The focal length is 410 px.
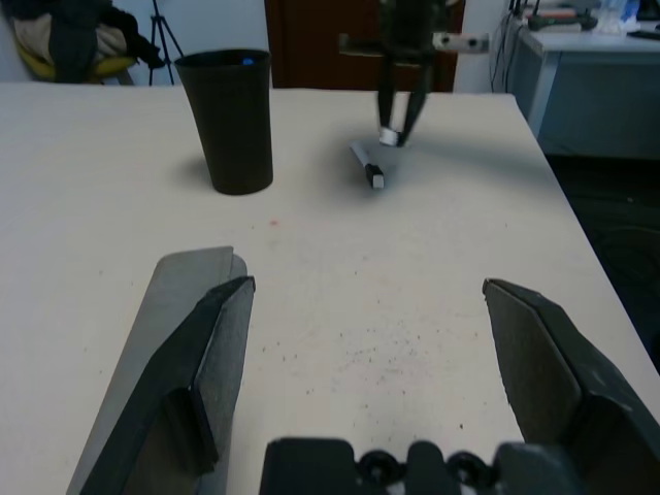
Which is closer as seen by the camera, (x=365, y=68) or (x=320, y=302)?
(x=320, y=302)

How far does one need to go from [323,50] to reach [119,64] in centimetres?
92.3

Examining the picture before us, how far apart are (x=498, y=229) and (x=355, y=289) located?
5.28 inches

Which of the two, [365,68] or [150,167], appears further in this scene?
[365,68]

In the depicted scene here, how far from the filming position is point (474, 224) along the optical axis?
326 mm

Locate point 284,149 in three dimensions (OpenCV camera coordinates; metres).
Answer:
(-0.056, -0.116, 0.469)

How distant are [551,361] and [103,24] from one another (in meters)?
1.730

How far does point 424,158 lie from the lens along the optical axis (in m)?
0.434

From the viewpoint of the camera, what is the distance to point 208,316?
9.3 centimetres

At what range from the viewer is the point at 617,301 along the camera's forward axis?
25.0cm

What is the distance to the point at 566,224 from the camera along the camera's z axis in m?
0.322

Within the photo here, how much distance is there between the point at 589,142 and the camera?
1.803 m

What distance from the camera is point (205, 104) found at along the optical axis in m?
0.324

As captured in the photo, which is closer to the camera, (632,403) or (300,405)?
(632,403)

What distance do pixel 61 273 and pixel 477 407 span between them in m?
0.291

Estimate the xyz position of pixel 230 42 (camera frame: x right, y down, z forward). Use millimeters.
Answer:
(-520, -1052, 2042)

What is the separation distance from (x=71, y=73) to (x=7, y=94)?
2.379 ft

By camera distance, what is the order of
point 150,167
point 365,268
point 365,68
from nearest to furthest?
point 365,268
point 150,167
point 365,68

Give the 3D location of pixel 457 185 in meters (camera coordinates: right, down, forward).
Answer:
(0.118, -0.061, 0.381)

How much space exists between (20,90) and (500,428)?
95.5cm

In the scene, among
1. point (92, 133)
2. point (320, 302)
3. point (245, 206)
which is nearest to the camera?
point (320, 302)

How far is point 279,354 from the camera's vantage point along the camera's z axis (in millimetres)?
226

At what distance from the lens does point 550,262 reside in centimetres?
28.3
